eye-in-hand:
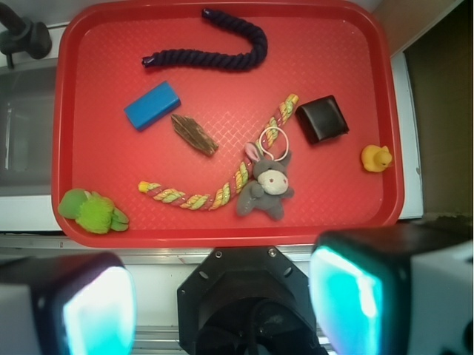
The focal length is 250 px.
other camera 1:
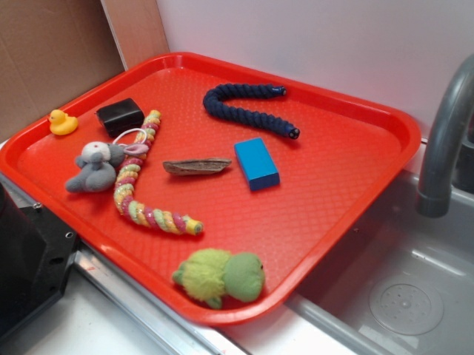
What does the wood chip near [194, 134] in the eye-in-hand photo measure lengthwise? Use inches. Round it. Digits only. 3
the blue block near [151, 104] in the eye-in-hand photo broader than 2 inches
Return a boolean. false
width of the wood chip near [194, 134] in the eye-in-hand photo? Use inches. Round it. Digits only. 1
